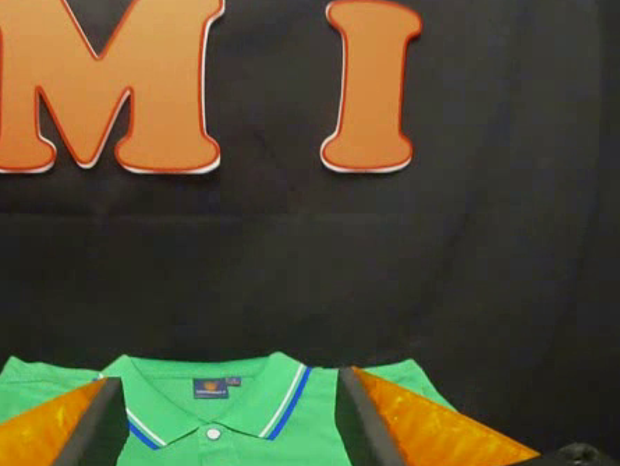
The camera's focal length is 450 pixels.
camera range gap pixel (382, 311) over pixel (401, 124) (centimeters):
11.7
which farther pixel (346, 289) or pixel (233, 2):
pixel (346, 289)
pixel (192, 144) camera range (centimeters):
65.5
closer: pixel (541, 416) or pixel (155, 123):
pixel (155, 123)
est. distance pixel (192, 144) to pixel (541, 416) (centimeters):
112.4
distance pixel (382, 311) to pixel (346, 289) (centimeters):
10.3
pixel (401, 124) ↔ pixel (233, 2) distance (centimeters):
36.2
